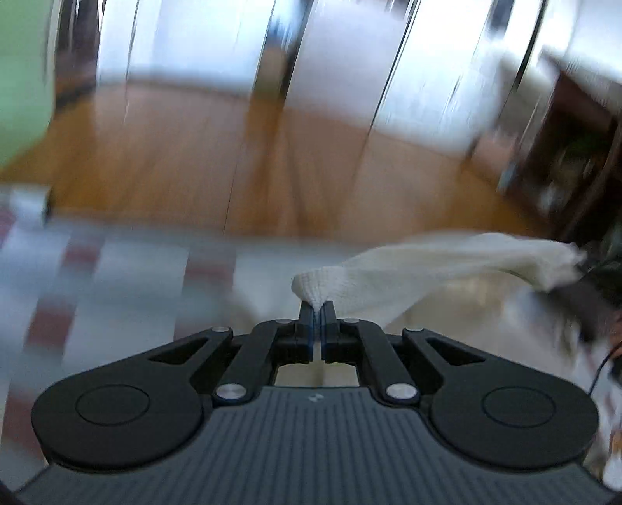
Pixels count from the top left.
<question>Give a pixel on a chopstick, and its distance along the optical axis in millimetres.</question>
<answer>I can't tell, because I don't see any chopstick.</answer>
